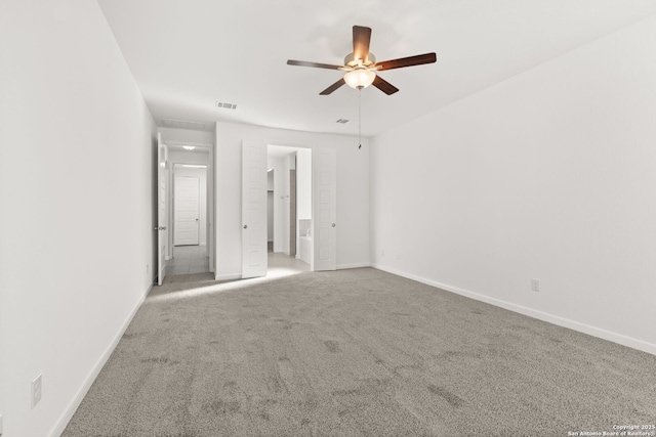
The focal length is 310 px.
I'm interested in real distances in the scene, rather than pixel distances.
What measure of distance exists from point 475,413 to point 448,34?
9.61 feet

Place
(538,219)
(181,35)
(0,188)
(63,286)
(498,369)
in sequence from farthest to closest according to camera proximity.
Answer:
1. (538,219)
2. (181,35)
3. (498,369)
4. (63,286)
5. (0,188)

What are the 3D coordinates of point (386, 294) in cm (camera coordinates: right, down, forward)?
(83, 107, 440)

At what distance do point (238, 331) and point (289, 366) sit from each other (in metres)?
0.91

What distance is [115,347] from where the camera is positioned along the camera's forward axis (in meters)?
2.64

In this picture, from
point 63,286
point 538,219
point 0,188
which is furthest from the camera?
point 538,219

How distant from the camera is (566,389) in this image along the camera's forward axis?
6.64 feet

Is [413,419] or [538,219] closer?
[413,419]

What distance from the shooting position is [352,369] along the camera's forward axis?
227cm

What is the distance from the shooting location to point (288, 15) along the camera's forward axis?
8.15 feet

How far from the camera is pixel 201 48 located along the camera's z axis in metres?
2.96

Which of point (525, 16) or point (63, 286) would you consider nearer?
point (63, 286)

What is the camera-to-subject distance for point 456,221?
14.7 feet

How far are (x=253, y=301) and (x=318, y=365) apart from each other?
1.93 m

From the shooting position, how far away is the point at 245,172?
5.46 metres

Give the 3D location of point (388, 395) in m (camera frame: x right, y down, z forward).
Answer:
(0.38, 1.11, 1.95)

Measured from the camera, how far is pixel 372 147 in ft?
21.5

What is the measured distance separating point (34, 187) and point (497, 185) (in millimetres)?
4247

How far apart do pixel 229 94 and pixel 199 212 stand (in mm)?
7201

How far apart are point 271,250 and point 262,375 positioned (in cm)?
728

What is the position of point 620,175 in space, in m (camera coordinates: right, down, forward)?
(2.60, -0.38, 2.76)

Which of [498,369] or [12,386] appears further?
[498,369]

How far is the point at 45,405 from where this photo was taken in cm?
149
